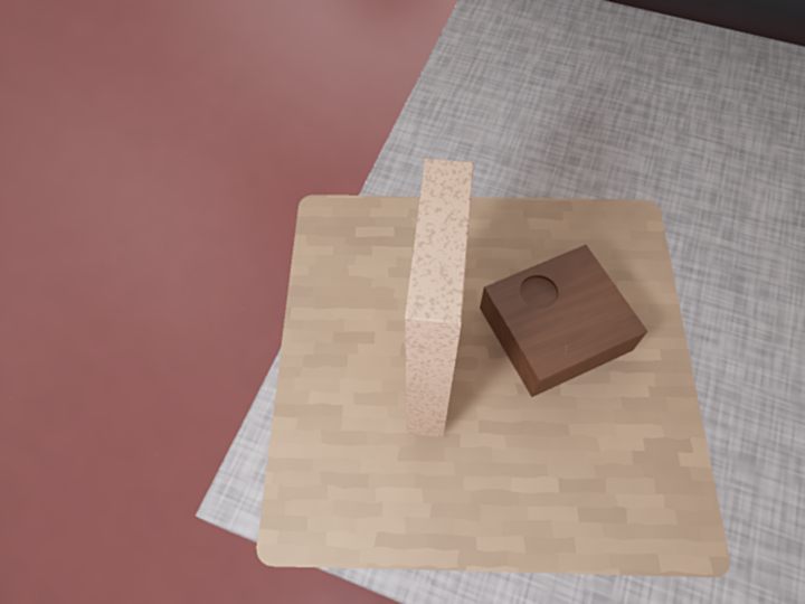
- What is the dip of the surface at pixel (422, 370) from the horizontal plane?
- ~90°
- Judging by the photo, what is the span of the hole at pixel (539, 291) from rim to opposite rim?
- ~34 mm
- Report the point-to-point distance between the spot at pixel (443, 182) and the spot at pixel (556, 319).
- ~210 mm
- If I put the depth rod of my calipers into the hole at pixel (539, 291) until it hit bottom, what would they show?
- ~5 mm
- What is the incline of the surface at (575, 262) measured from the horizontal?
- ~0°
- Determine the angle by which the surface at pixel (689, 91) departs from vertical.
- ~90°
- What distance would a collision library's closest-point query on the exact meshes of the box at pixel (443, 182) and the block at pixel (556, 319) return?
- ~27 mm
